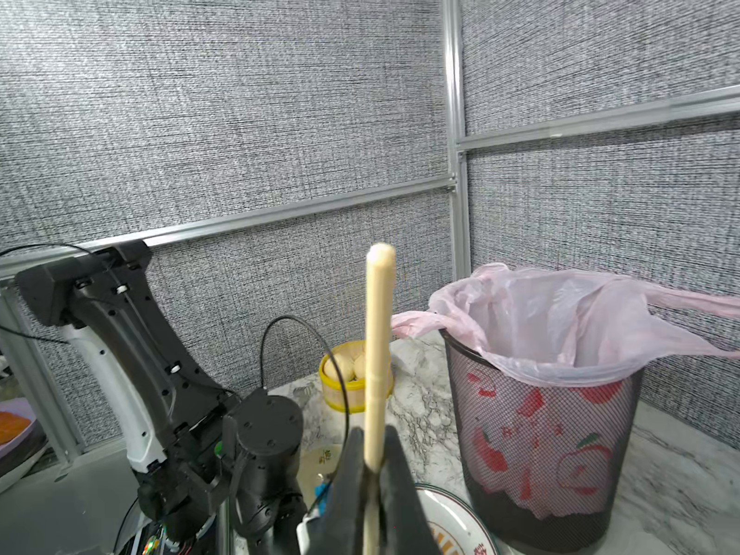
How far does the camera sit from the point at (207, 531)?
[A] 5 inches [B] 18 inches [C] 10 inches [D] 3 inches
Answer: B
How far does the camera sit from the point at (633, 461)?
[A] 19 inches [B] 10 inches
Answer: A
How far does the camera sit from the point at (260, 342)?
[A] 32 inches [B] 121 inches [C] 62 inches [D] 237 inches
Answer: A
